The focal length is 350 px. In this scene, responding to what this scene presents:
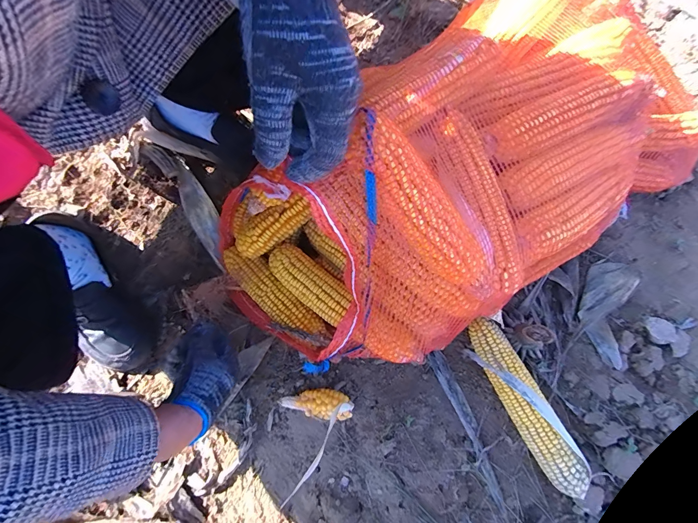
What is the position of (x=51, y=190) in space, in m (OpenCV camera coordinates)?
(-0.455, -0.108, 0.531)

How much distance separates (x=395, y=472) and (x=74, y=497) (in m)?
0.362

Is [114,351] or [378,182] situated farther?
[114,351]

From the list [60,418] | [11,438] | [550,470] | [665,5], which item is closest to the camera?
[11,438]

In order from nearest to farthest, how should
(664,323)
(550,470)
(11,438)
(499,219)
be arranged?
1. (11,438)
2. (499,219)
3. (550,470)
4. (664,323)

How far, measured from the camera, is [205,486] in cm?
46.6

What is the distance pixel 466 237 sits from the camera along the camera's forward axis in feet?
1.065

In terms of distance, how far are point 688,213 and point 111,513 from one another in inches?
38.16

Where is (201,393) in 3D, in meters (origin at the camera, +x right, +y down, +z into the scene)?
(-0.154, 0.137, 0.361)

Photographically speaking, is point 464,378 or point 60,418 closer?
point 60,418

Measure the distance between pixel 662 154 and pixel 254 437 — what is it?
73.8cm

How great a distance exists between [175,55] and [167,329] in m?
0.370

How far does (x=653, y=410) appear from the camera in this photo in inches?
19.85

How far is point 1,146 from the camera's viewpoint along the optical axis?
164mm

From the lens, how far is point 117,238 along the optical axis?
0.543 meters

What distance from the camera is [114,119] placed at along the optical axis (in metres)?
0.316

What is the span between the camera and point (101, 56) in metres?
0.289

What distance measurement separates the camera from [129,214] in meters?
0.551

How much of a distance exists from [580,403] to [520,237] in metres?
0.303

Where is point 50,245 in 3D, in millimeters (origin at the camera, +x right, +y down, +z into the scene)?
(-351, -19, 409)

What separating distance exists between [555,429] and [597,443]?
0.098 m

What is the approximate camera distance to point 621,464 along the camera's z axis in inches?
18.27

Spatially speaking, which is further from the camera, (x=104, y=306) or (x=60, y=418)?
(x=104, y=306)
